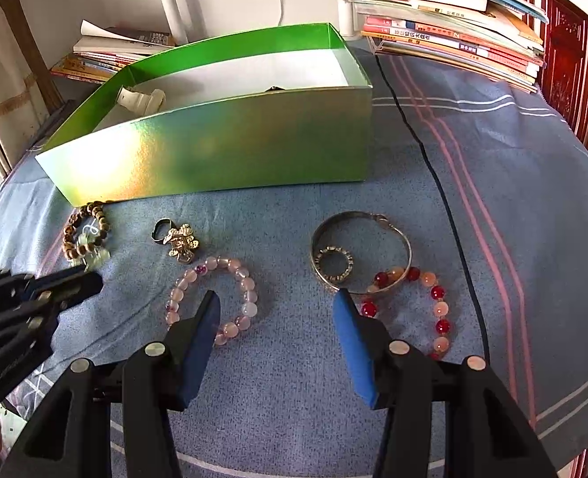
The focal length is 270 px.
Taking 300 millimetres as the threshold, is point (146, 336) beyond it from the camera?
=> No
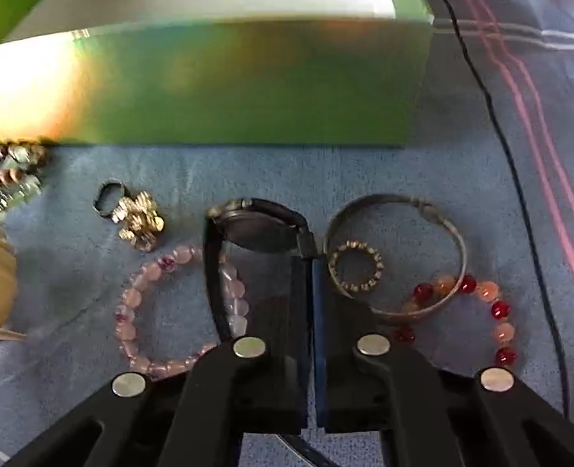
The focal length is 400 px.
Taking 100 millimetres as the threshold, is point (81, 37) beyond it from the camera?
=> Yes
